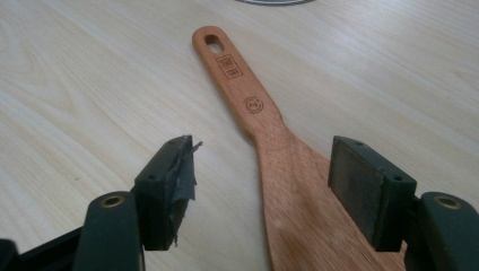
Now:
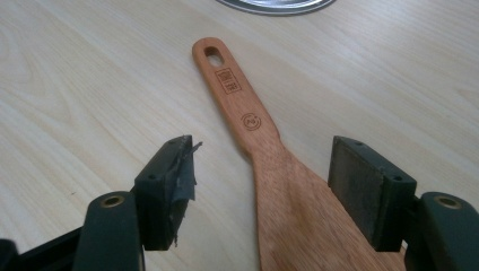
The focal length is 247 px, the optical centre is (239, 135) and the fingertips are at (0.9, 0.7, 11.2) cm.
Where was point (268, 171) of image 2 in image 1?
[272, 151]
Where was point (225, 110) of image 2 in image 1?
[227, 94]
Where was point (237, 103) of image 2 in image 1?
[239, 87]
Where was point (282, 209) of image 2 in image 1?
[288, 188]
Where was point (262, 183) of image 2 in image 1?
[267, 163]
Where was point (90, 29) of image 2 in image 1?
[90, 21]
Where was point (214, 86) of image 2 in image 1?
[215, 72]
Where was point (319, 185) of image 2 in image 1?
[322, 164]
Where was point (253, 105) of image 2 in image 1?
[254, 89]
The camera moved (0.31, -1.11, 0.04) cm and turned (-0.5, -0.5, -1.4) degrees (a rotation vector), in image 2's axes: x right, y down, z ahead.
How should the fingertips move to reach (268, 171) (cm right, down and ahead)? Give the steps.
Match in image 1: (272, 151)
Lens distortion: small
With the camera's turn undone = (272, 151) rotated by (0.5, 0.5, 1.4) degrees = (274, 150)
Parallax in y = 150 - 171 = -21 px
Pixels from centre = 150 - 135 = 15 px
Depth = (focal length × move down - pixels from centre × move ahead) / parallax = (247 × (-1.11) - 15 × 0.04) / (-21) = (-274.17 - 0.6) / (-21) = -274.77 / (-21) = 13.1 cm
Right of the camera = (x - centre x) × depth / focal length = (268 - 239) × 13.1 / 247 = 1.5 cm
Down from the camera = (y - centre y) × depth / focal length = (171 - 135) × 13.1 / 247 = 1.9 cm
Offset = (right, down, depth) - fingertips = (1.5, 1.9, 13.1) - (0.9, 0.7, 11.2) = (0.6, 1.2, 1.9) cm
Between the fingers? maybe
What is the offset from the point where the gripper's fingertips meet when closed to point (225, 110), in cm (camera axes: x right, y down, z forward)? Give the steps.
Match in image 1: (227, 94)
Lens distortion: small
With the camera's turn undone = (227, 94) rotated by (0.5, 0.5, 1.4) degrees = (230, 92)
Parallax in y = 92 - 110 = -18 px
Pixels from centre = 92 - 135 = -43 px
Depth = (focal length × move down - pixels from centre × move ahead) / parallax = (247 × (-1.11) - (-43) × 0.04) / (-18) = (-274.17 - (-1.72)) / (-18) = -272.45 / (-18) = 15.1 cm
Right of the camera = (x - centre x) × depth / focal length = (225 - 239) × 15.1 / 247 = -0.9 cm
Down from the camera = (y - centre y) × depth / focal length = (110 - 135) × 15.1 / 247 = -1.5 cm
Offset = (right, down, depth) - fingertips = (-0.9, -1.5, 15.1) - (0.9, 0.7, 11.2) = (-1.8, -2.2, 3.9) cm
Between the fingers? no
